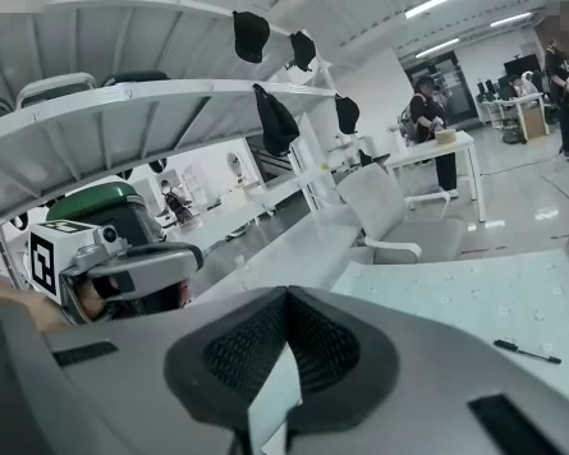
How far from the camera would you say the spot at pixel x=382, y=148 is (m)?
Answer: 4.190 meters.
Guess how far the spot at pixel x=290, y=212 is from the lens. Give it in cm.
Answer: 376.0 centimeters.
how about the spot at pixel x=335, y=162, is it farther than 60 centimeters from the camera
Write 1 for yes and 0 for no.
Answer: 1
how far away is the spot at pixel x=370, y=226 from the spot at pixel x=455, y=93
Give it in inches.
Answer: 238.1 inches.
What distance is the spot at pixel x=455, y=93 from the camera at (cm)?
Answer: 337.9 centimeters.
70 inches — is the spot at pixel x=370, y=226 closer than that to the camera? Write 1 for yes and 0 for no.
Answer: 1
